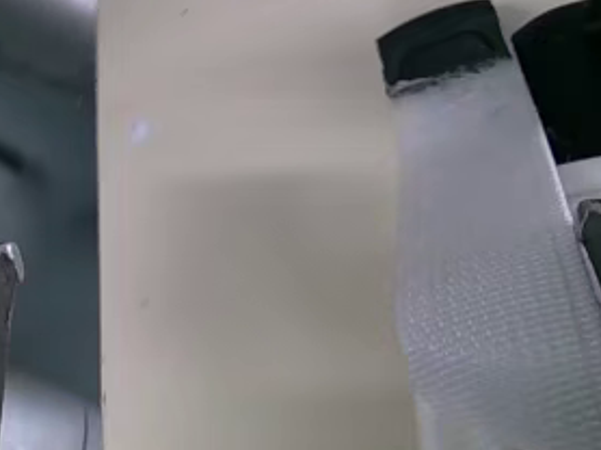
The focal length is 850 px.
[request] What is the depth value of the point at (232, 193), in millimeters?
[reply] Somewhere near 167 millimeters.
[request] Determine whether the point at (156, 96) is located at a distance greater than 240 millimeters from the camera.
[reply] no
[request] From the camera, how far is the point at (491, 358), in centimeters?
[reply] Roughly 10.4 centimeters from the viewpoint.
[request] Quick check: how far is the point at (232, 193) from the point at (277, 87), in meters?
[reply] ~0.024 meters
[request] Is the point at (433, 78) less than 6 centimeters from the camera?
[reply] no
